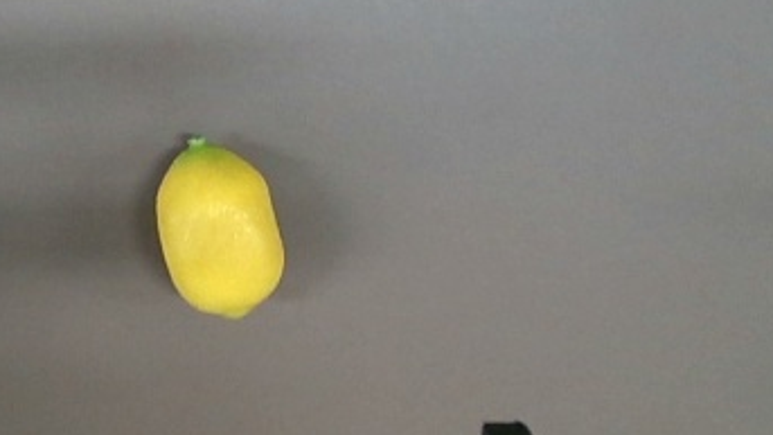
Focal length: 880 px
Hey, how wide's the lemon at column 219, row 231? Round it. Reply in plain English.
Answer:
The width of the lemon at column 219, row 231 is 6 centimetres.
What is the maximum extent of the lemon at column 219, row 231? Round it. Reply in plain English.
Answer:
The object referred to as the lemon at column 219, row 231 is roughly 9 centimetres long.
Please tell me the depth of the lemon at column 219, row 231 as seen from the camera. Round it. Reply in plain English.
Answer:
The distance from the camera to the lemon at column 219, row 231 is 42 centimetres.
